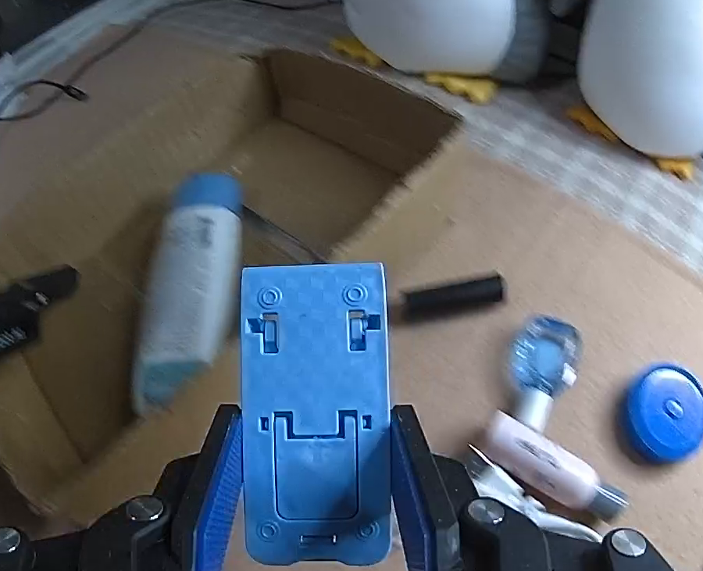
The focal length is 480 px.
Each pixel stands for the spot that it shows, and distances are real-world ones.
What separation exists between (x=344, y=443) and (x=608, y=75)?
302 millimetres

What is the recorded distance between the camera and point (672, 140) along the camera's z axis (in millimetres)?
271

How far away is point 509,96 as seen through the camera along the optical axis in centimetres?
35.1

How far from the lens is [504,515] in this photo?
0.240 feet

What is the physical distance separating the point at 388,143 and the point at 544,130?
0.129 m

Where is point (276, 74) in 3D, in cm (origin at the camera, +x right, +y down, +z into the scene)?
(-5.0, -14.8, 31.3)

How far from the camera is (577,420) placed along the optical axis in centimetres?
20.4

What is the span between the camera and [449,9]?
0.299 meters

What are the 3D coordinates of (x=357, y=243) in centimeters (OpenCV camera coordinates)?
(0.2, -1.7, 19.1)

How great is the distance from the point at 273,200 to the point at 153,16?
43.1 cm

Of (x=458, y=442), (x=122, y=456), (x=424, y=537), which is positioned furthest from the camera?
(x=458, y=442)

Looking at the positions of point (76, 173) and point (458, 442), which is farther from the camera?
point (76, 173)

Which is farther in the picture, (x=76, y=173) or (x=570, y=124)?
(x=570, y=124)

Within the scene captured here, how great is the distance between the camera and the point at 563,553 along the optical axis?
68mm

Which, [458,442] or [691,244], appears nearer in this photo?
[458,442]

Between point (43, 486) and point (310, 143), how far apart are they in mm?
260

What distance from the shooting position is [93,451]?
0.207 metres

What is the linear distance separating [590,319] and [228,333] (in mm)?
184

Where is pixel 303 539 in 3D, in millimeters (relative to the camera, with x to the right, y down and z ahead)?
(-10, 60, 103)

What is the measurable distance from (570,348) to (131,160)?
0.883 feet

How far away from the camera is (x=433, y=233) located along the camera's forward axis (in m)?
0.261

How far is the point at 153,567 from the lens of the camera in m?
0.061

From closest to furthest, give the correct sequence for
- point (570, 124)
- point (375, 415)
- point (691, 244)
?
point (375, 415) < point (691, 244) < point (570, 124)
